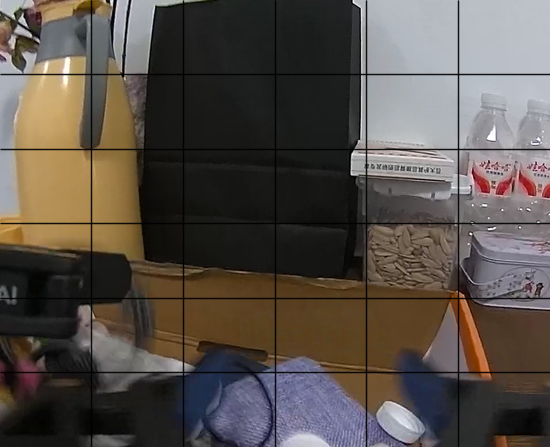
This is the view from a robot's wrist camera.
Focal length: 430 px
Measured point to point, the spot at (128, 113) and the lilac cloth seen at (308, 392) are thirty-four centimetres apart.
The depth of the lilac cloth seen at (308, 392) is twenty-three centimetres.
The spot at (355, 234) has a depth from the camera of forty-seven centimetres.
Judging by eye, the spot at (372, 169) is thirty-eight centimetres from the camera.
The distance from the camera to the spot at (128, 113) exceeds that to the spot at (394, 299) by fourteen centimetres.
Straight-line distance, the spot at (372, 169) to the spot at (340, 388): twenty-two centimetres.
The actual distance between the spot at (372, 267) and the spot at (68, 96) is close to thirty-six centimetres.
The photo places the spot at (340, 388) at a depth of twenty-four centimetres.
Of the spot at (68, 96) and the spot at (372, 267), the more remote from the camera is the spot at (372, 267).
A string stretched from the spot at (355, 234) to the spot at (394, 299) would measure twenty centimetres.
